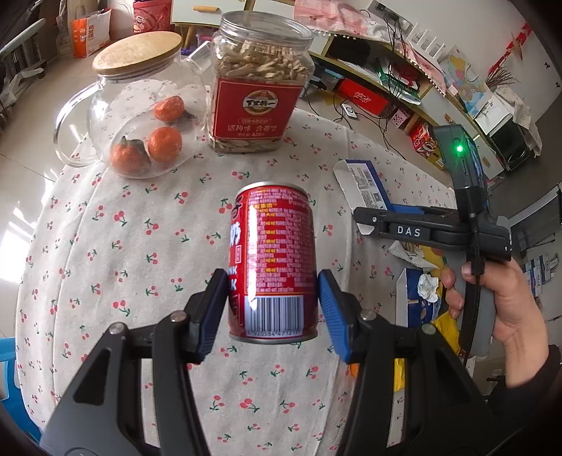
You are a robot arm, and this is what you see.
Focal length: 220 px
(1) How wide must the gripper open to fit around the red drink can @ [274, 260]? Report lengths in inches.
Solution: 1.8 in.
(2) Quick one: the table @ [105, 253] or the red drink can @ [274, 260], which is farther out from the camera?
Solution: The table.
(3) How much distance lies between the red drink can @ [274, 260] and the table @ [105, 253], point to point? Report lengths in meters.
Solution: 0.167 m.
